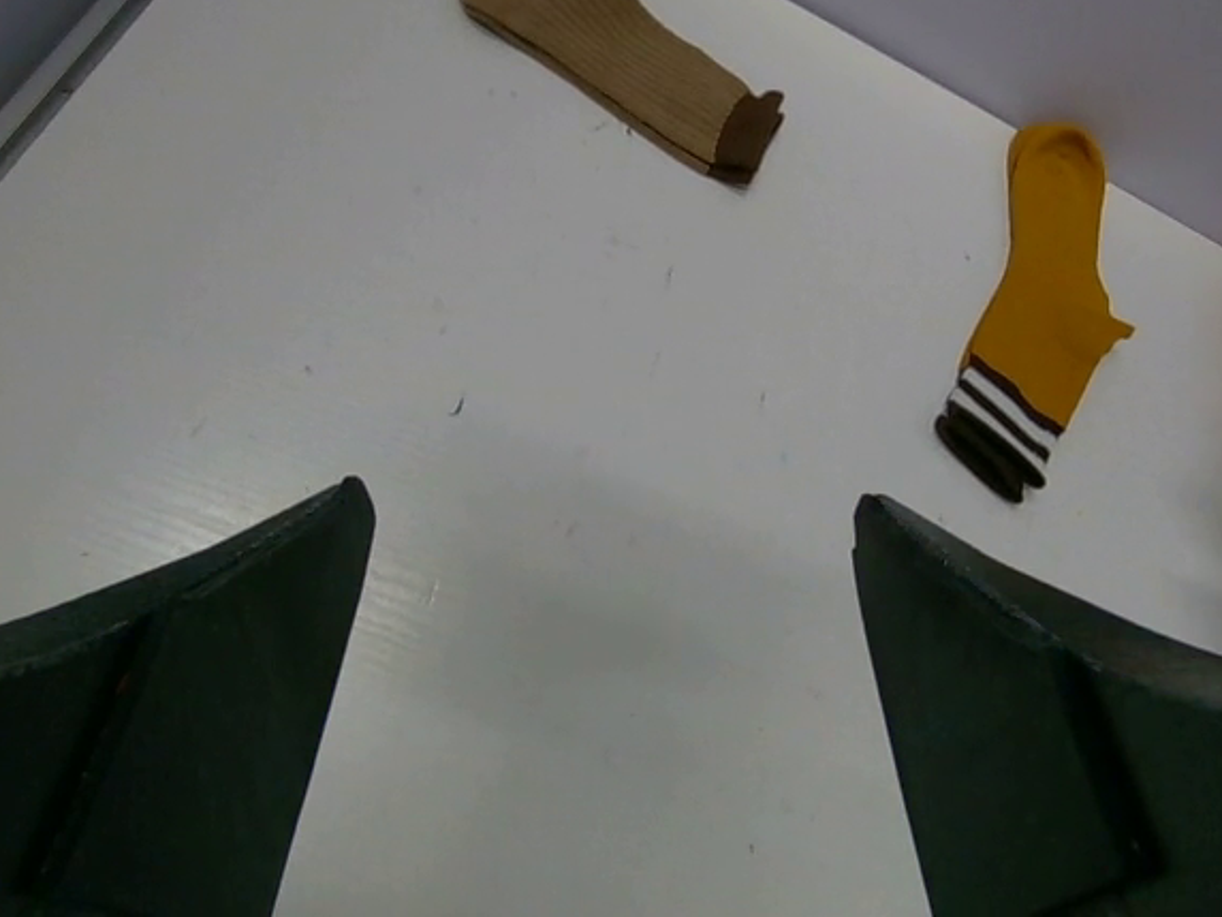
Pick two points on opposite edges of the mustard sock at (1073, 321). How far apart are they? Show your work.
True size ≈ 10.0 cm
Opposite edges: (991, 299), (1128, 336)
Size in the image = √((1128 - 991)² + (336 - 299)²) = 142 px
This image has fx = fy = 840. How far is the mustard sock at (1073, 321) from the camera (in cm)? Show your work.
Distance from the camera = focal length · true size / size in the image = 840 · 10.0 / 142 = 59.2 cm
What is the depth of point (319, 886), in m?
0.31
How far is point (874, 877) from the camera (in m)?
0.39
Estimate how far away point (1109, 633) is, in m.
0.09
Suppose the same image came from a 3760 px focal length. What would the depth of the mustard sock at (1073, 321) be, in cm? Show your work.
Distance from the camera = focal length · true size / size in the image = 3760 · 10.0 / 142 = 264.8 cm
